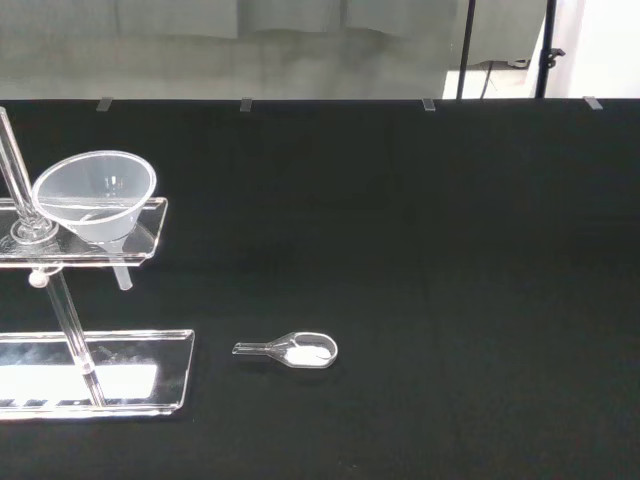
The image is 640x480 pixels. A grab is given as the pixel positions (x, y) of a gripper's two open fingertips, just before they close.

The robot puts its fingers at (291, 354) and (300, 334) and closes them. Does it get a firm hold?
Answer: Yes

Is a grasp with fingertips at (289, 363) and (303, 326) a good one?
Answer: Yes

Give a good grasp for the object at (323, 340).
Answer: [[296, 325], [296, 365]]

